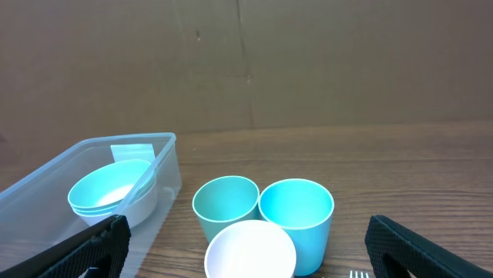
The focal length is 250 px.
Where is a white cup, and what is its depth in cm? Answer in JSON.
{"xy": [250, 250], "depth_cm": 22.3}
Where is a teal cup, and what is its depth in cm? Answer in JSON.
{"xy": [296, 201], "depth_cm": 29.5}
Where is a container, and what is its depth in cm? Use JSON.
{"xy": [40, 222], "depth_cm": 35.2}
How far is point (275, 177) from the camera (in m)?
0.44
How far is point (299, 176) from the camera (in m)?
0.44
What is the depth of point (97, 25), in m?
0.58
